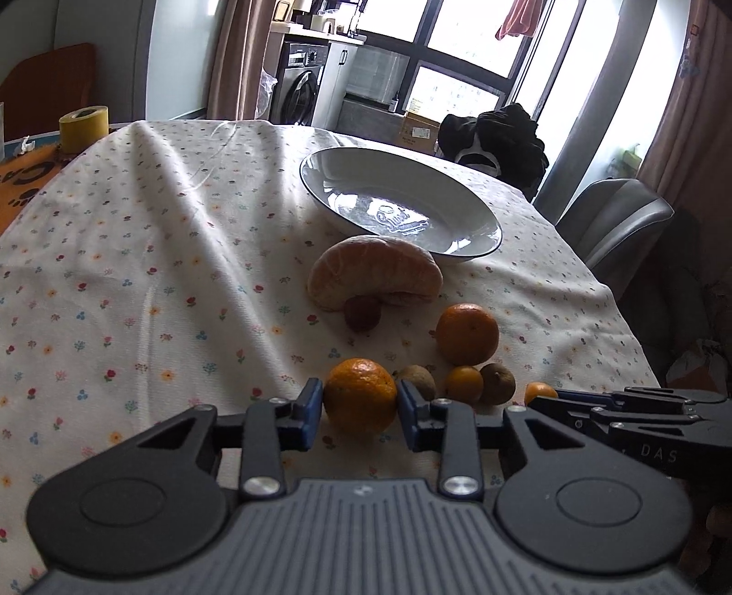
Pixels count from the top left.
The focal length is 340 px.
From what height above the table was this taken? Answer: 16.8 cm
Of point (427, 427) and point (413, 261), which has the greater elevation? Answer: Point (427, 427)
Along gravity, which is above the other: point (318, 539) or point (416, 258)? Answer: Point (318, 539)
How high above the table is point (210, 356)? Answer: 0.0 cm
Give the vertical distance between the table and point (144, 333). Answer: 0.0 cm
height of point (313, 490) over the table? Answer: 10.2 cm
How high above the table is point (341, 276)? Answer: 2.4 cm
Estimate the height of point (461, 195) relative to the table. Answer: 3.0 cm
